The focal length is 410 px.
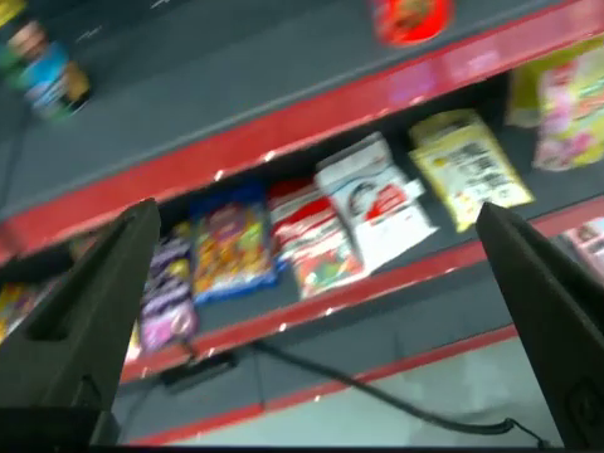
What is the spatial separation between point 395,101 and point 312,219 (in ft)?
1.271

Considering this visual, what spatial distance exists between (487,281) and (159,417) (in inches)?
36.73

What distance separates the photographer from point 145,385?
1.140 metres

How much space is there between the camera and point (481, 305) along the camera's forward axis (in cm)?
104.6

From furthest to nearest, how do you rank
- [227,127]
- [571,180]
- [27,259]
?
[27,259] > [571,180] > [227,127]

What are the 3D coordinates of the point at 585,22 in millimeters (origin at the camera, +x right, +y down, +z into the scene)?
(257, -186, 388)

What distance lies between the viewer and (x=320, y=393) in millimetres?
1060

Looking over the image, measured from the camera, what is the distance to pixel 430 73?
393 millimetres

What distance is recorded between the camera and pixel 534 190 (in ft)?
2.437

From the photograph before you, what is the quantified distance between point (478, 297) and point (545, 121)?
1.691ft

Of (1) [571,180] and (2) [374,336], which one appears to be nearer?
(1) [571,180]

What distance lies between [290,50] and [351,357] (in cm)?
81.6

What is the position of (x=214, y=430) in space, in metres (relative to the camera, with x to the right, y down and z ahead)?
(-0.238, 0.557, 1.112)

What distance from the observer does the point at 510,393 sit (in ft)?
3.400

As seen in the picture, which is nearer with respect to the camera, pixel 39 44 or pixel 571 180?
pixel 39 44

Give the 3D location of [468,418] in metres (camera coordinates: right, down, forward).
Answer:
(0.412, 0.475, 1.028)

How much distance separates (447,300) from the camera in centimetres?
107.1

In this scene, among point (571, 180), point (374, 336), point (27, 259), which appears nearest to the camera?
point (571, 180)

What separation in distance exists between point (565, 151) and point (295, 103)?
55.0cm

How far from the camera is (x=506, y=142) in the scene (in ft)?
2.633

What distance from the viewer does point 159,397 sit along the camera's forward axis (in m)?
1.116

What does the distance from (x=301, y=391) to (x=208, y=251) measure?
481mm

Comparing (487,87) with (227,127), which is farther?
(487,87)
